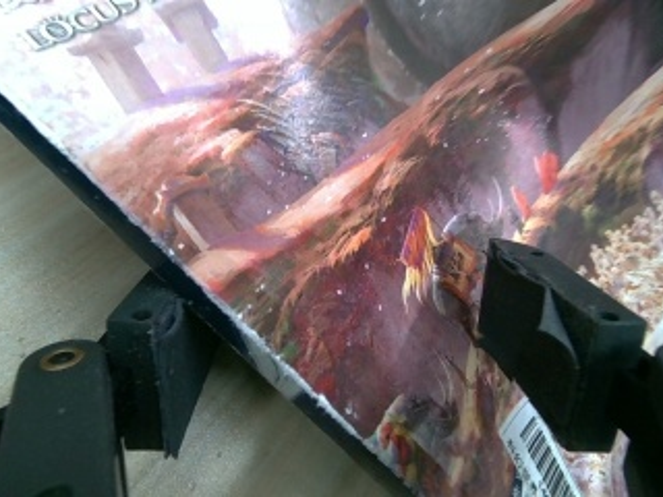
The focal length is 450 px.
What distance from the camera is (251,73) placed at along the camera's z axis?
86 millimetres

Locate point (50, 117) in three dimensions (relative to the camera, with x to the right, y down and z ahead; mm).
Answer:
(-44, -20, 68)

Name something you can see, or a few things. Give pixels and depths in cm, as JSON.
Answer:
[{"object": "magazine", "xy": [373, 187], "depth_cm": 9.1}]

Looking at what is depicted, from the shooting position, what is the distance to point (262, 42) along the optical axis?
0.089 metres

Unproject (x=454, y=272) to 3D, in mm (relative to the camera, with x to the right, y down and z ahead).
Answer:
(26, 5, 95)

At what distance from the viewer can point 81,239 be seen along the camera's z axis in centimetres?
10.2

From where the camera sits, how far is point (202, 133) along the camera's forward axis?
79 mm

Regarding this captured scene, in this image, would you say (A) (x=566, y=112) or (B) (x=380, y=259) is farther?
(A) (x=566, y=112)

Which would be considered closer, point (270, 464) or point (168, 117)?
point (168, 117)

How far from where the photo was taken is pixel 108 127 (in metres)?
0.071

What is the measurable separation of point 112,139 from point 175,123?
0.43 inches

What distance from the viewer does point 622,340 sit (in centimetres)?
6.6

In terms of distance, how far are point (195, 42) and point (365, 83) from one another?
37mm

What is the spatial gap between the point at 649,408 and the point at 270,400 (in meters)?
0.073

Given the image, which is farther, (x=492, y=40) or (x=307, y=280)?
(x=492, y=40)

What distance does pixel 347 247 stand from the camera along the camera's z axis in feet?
0.276

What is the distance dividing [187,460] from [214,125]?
0.068 metres

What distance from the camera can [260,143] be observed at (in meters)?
0.084
